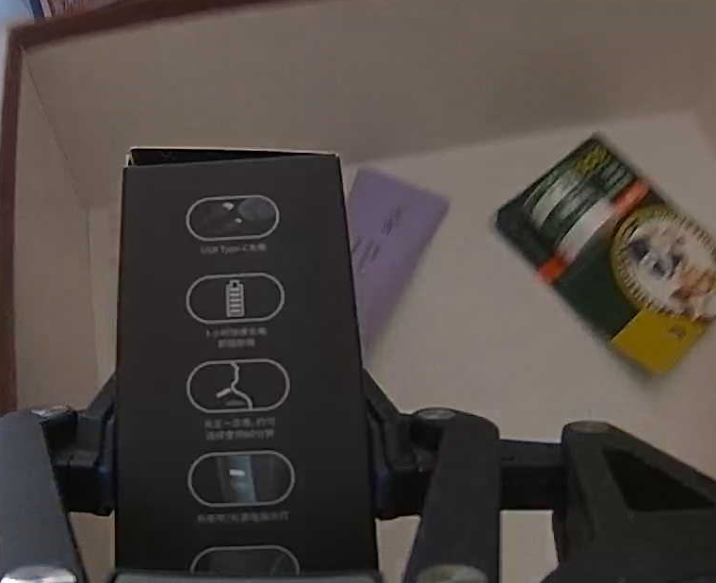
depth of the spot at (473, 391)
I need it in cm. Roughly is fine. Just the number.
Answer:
29
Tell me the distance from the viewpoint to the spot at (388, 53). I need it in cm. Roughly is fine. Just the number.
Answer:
27
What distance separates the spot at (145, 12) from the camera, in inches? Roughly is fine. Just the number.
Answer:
9
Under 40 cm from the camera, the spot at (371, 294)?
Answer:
Yes.
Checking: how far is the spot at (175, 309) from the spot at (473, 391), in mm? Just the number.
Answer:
192
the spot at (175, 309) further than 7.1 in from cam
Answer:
No.
